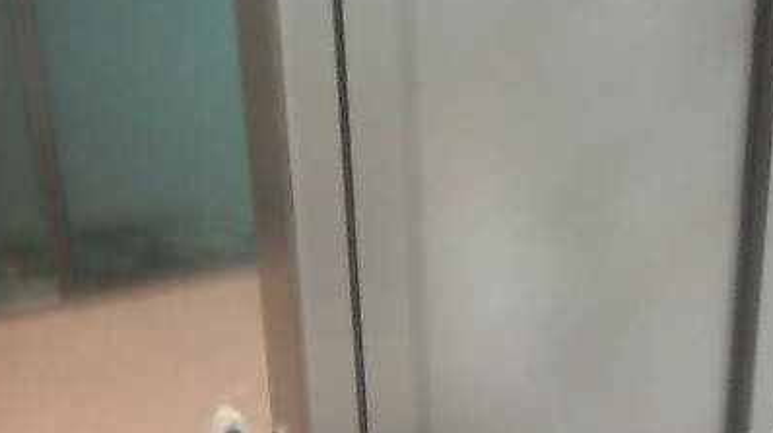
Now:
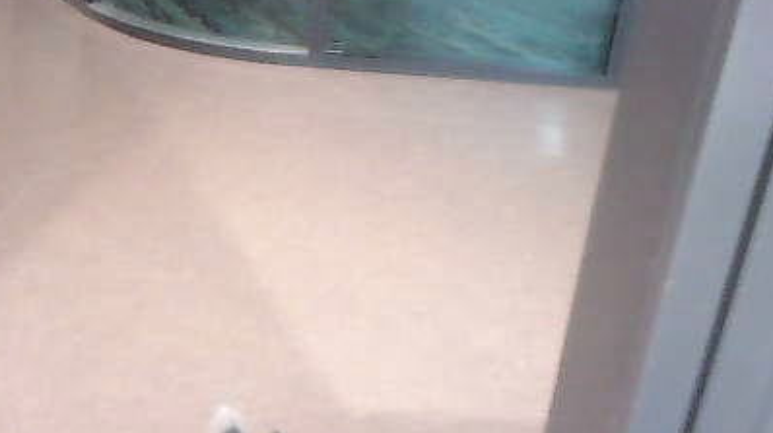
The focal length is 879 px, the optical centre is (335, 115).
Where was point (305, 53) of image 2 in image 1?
[56, 296]
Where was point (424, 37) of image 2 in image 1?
[173, 248]
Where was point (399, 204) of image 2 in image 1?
out of view
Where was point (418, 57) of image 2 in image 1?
[172, 268]
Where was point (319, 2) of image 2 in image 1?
[61, 242]
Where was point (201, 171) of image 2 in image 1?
out of view
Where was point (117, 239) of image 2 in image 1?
out of view
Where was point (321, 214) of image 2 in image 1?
out of view
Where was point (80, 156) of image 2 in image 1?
out of view
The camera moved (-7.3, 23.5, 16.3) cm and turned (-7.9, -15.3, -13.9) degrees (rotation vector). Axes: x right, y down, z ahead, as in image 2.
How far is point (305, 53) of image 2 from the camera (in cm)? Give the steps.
Same point in image 1: (56, 296)
Lens distortion: small
Corrected for the turn = (56, 296) rotated by (7.9, 15.3, 13.9) degrees = (281, 127)
Parallax in y = 127 - 53 = 74 px
Pixels from centre = 127 - 115 = 12 px
Depth = (focal length * move down - pixels from centre * move ahead) / parallax = (879 * 23.5 - 12 * 16.3) / 74 = (20656.5 - 195.6) / 74 = 20460.9 / 74 = 276.5 cm
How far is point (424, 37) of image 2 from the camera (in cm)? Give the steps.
Same point in image 1: (173, 248)
Lens distortion: small
Corrected for the turn = (173, 248) rotated by (7.9, 15.3, 13.9) degrees = (396, 112)
Parallax in y = 112 - 37 = 75 px
Pixels from centre = 112 - 115 = -3 px
Depth = (focal length * move down - pixels from centre * move ahead) / parallax = (879 * 23.5 - (-3) * 16.3) / 75 = (20656.5 - (-48.9)) / 75 = 20705.4 / 75 = 276.1 cm
